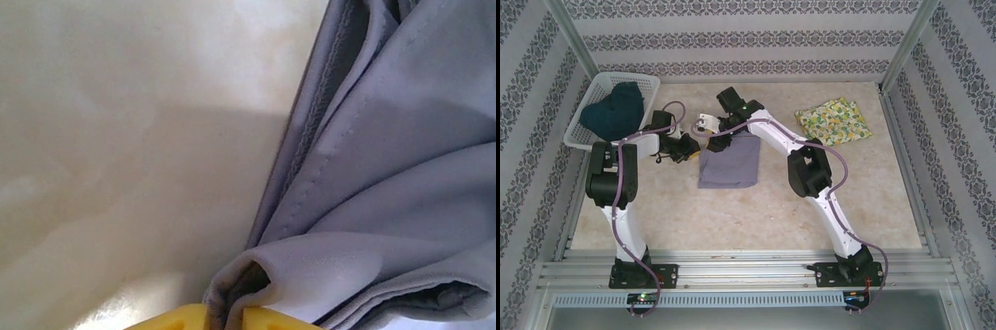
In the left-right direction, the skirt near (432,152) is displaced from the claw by 0.072 m right.
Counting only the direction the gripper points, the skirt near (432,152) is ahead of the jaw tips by 0.071 m.
